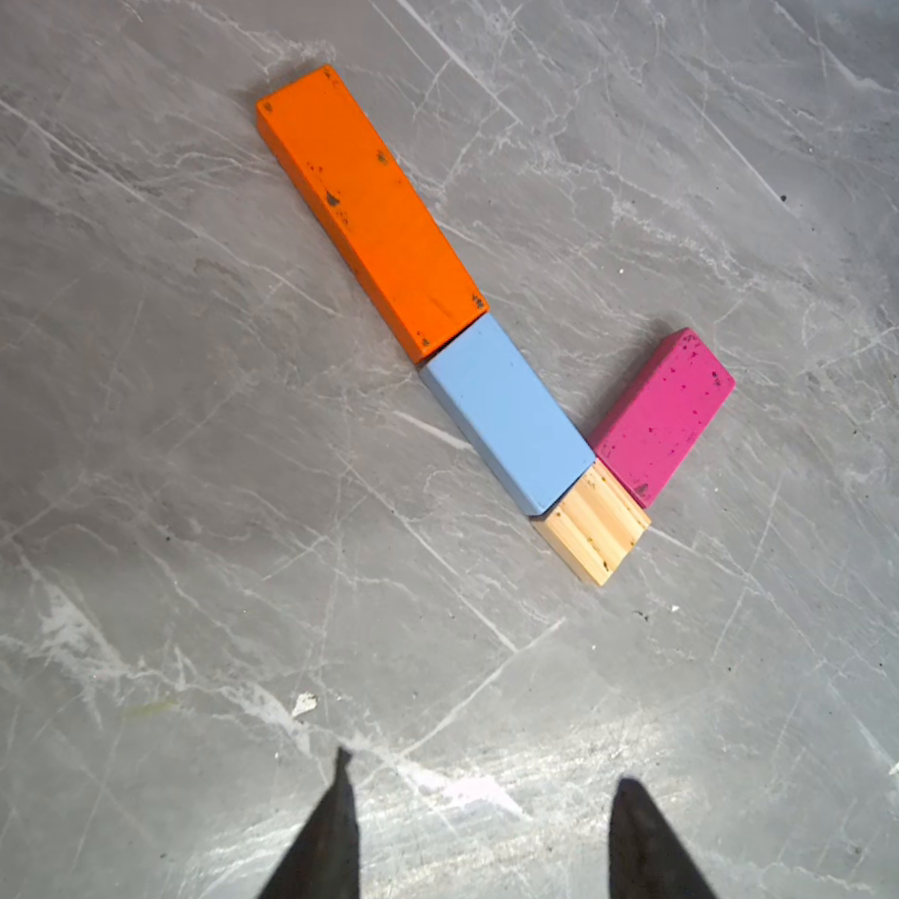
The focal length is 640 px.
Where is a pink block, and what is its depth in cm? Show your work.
Location: (662, 413)
Opposite edges: (616, 477), (710, 350)
Size in the image = √((710 − 616)² + (477 − 350)²) = 158 px
Actual size ≈ 6.0 cm
Depth = focal length × actual size / size in the image = 640 × 6.0 / 158 = 24.3 cm
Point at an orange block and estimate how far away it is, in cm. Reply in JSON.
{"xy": [372, 210], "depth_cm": 20.3}
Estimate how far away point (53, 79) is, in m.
0.191
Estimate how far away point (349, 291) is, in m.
0.213
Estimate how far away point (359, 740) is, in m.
0.202
